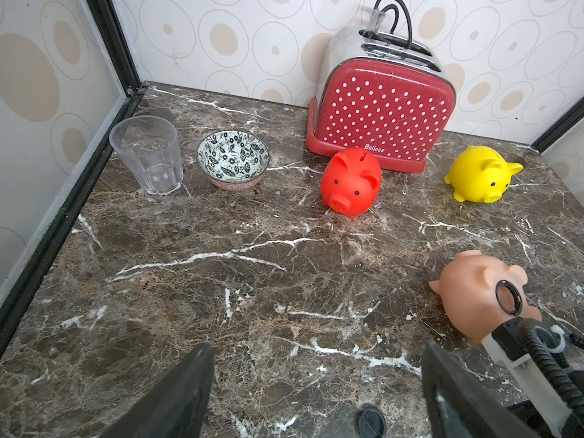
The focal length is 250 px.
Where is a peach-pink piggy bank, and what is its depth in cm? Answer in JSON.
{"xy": [479, 285], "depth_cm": 32.9}
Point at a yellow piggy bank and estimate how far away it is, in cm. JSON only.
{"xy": [479, 177], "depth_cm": 49.8}
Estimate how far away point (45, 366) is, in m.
0.266
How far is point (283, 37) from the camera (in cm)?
54.6
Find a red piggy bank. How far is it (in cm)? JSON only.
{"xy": [350, 186], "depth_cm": 39.2}
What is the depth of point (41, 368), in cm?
26.4
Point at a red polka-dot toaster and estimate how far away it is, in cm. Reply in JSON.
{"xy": [381, 105], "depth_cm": 44.4}
